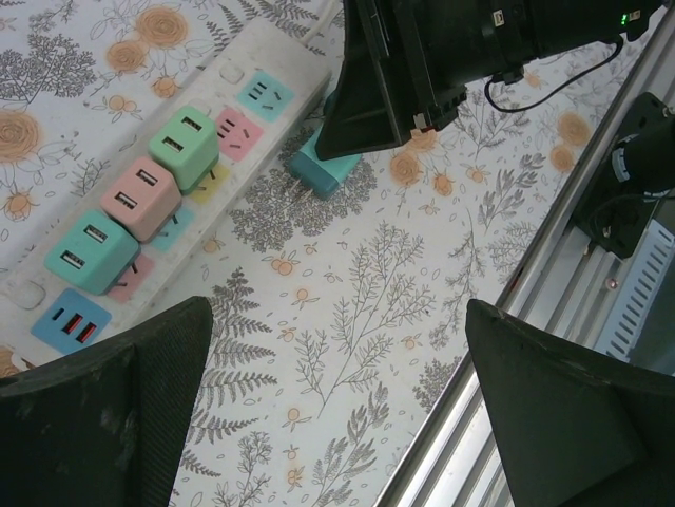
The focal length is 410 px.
The point at (288,207) and the point at (207,200): which one is nearer to the camera? Reply in plain English.
The closer one is the point at (207,200).
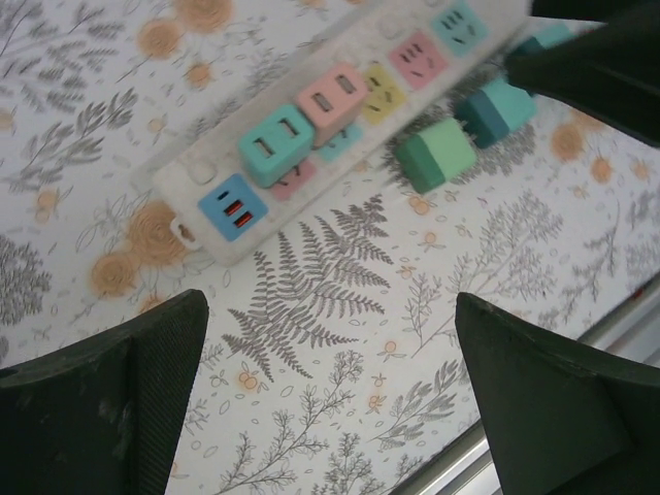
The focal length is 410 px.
The point at (639,425) and the point at (424,384): which one is nearer to the camera? Reply in plain English.
The closer one is the point at (639,425).
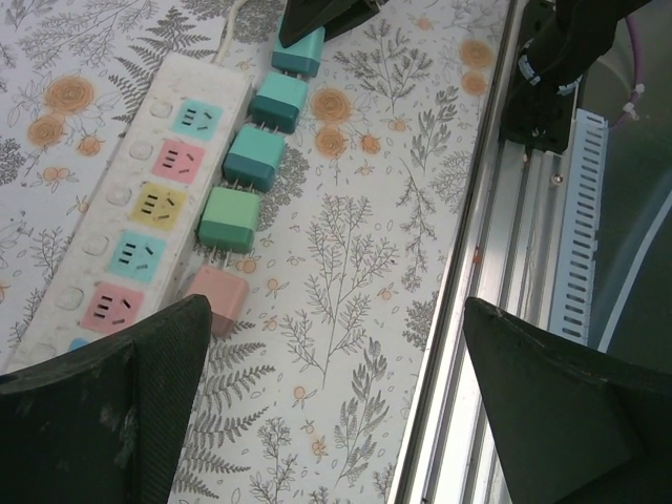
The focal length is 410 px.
The point at (587,99) and the point at (290,177): which one is nearer to the camera? Reply in plain English.
The closer one is the point at (290,177).
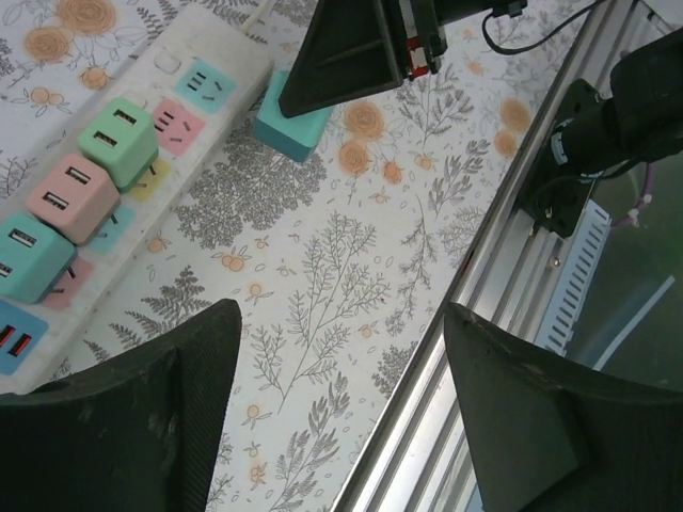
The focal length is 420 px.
The point at (589,302) and the point at (432,414): which one is nearer to the camera? Reply in plain English.
The closer one is the point at (432,414).
